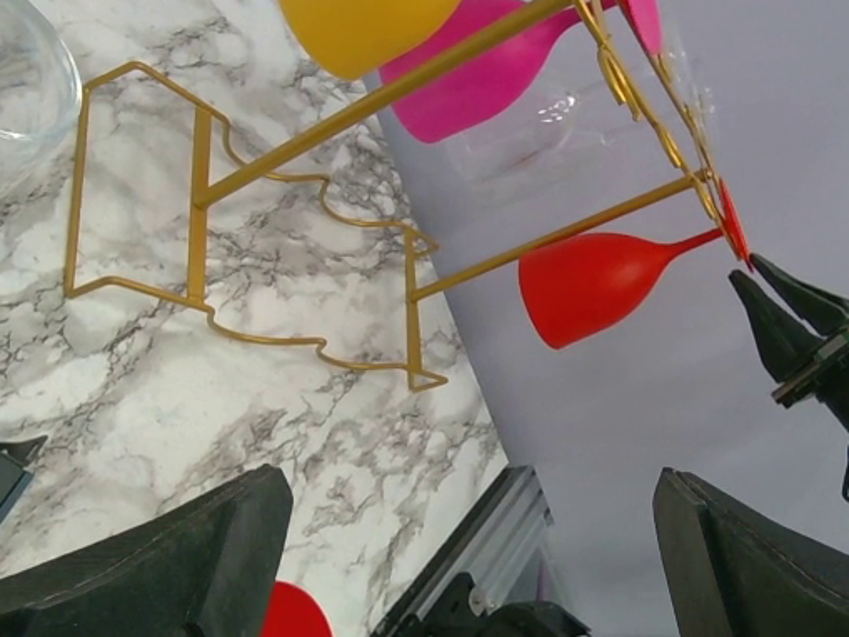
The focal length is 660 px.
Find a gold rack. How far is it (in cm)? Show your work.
Position in the image: (205, 112)
Edge pixels: (66, 260), (711, 155)
Size in pixels = sqrt((711 - 66)^2 + (260 - 155)^2) = 653 px
Physical size: about 46.0 cm
Depth = focal length * physical size / size in pixels = 660 * 46.0 / 653 = 46.5 cm
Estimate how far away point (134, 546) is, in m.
0.096
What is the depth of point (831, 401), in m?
0.457
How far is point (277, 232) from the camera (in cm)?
55.8
